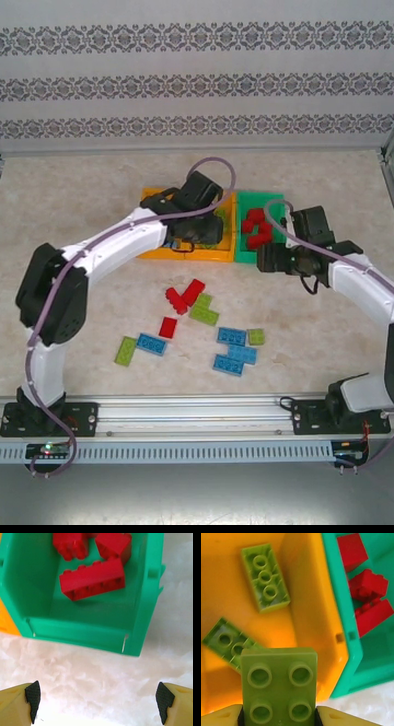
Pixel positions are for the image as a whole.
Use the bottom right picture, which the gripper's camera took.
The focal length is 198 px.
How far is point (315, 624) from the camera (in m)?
0.17
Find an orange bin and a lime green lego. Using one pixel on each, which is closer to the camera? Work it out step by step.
Orange bin: pixel (217, 587), depth ≈ 20.4 cm
Lime green lego: pixel (278, 696), depth ≈ 8.3 cm
Depths: 8.3 < 20.4
Closer: lime green lego
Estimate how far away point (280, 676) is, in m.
0.08
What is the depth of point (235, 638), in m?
0.19
